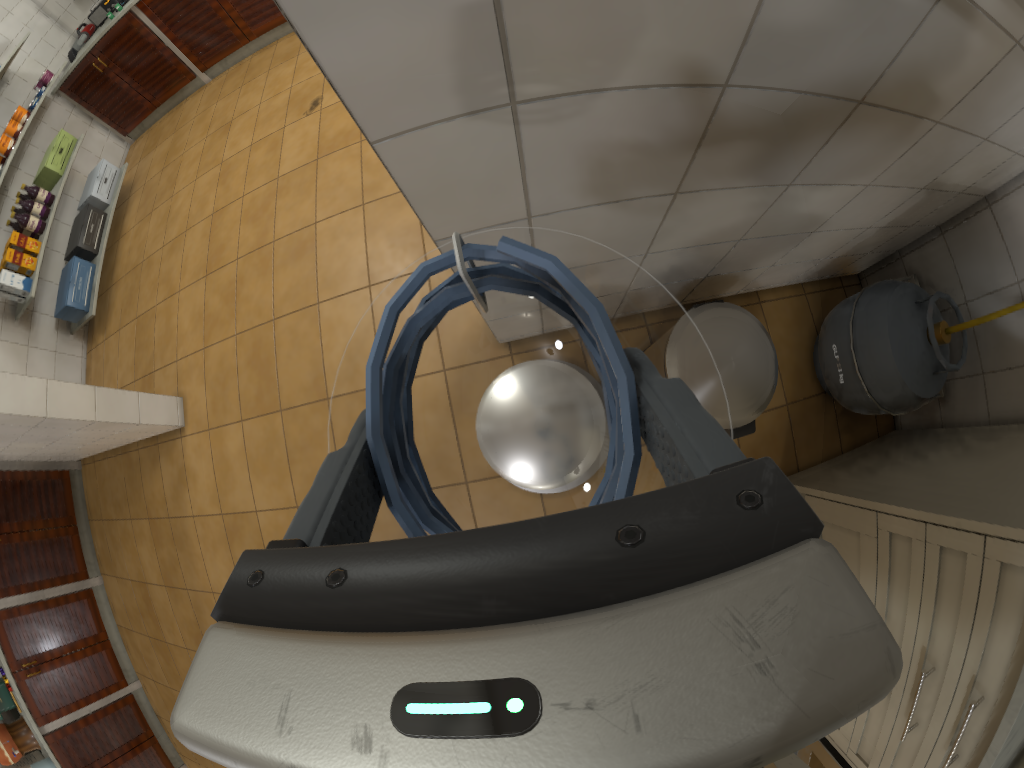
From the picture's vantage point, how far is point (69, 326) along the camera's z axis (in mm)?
1240

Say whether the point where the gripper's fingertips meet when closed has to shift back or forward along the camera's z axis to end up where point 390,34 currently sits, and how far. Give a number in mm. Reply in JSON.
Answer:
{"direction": "forward", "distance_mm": 26}

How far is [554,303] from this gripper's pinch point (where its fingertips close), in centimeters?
4.2

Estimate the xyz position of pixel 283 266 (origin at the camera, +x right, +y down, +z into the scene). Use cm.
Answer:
(-81.6, -42.0, 122.1)

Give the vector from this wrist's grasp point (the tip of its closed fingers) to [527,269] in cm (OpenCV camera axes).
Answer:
(0.9, -4.5, -2.1)

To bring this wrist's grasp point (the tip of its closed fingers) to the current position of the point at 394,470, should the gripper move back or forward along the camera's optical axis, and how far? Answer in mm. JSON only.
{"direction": "back", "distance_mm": 18}

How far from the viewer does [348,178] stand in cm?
123.4

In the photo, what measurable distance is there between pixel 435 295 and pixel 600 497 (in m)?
0.09

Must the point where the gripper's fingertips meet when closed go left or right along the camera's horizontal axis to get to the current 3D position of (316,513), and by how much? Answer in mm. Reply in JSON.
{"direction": "left", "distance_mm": 49}

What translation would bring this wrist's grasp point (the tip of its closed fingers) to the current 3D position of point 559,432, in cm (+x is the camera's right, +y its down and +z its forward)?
(6.7, 5.8, 36.9)

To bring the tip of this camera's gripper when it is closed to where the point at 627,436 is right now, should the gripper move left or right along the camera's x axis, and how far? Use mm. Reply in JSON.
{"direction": "right", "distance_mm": 38}

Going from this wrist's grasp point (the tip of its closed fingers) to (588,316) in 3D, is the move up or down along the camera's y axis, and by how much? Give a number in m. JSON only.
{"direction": "up", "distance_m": 0.028}

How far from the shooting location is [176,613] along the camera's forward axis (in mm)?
1133

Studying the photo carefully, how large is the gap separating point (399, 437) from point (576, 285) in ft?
0.28

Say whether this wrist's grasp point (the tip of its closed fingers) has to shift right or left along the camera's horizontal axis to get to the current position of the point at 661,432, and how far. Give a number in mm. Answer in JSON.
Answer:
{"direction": "right", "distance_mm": 43}

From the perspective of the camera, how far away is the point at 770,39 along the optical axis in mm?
190

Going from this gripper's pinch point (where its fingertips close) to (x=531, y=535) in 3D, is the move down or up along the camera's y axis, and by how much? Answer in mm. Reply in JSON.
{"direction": "down", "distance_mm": 18}

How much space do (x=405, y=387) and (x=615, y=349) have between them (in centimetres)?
8.7

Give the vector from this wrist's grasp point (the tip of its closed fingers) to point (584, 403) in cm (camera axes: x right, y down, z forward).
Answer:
(10.0, 2.0, 36.9)

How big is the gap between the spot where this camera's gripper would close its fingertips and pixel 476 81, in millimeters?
251
